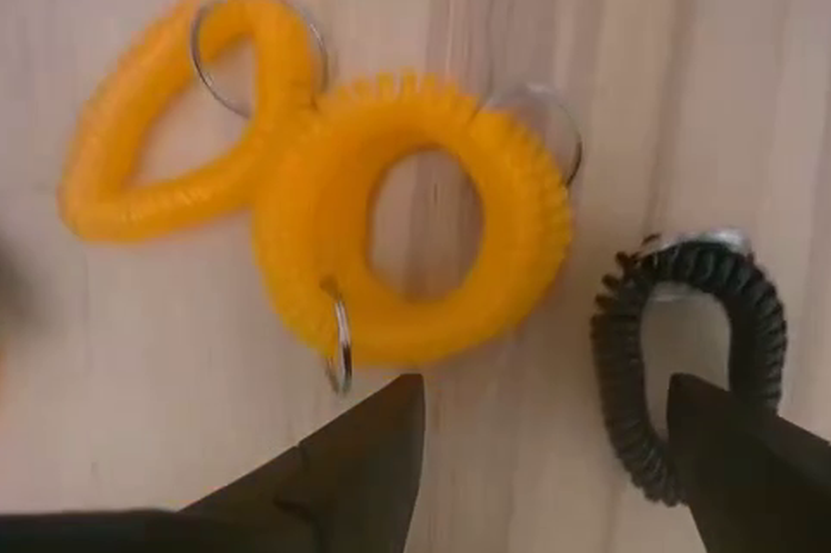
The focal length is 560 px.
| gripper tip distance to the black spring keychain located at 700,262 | 0.038 m. |
